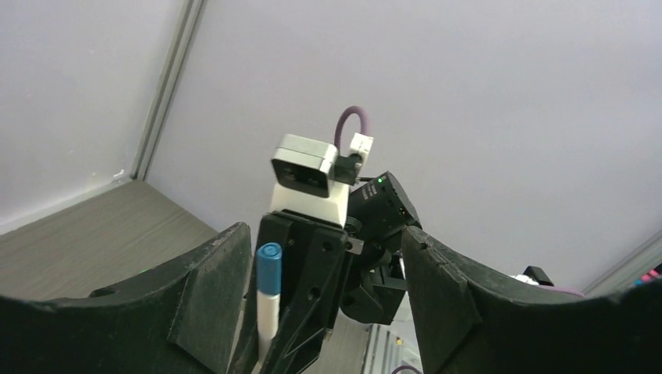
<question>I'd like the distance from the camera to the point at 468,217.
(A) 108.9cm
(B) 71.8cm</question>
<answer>(B)</answer>
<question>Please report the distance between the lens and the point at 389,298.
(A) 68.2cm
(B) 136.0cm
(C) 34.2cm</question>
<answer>(C)</answer>
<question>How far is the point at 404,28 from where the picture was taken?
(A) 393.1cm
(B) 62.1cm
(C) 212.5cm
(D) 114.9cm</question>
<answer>(B)</answer>
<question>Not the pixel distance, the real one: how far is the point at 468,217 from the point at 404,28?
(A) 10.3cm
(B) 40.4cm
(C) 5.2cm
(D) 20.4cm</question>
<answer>(B)</answer>
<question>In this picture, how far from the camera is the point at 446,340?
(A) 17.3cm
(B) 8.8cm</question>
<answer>(B)</answer>
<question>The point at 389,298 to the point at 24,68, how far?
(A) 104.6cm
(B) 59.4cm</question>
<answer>(B)</answer>
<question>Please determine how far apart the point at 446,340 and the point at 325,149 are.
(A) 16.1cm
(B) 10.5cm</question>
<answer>(A)</answer>
